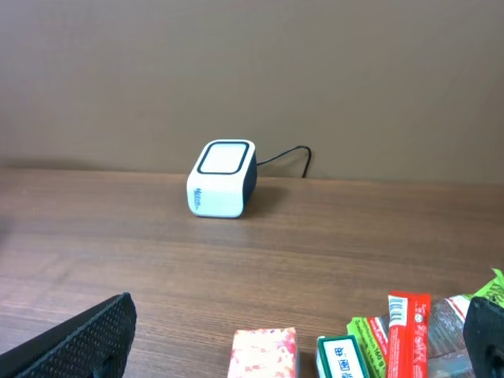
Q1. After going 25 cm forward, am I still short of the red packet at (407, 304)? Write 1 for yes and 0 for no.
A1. 0

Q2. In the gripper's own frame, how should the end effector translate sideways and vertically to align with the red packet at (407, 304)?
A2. 85 mm to the right, 128 mm down

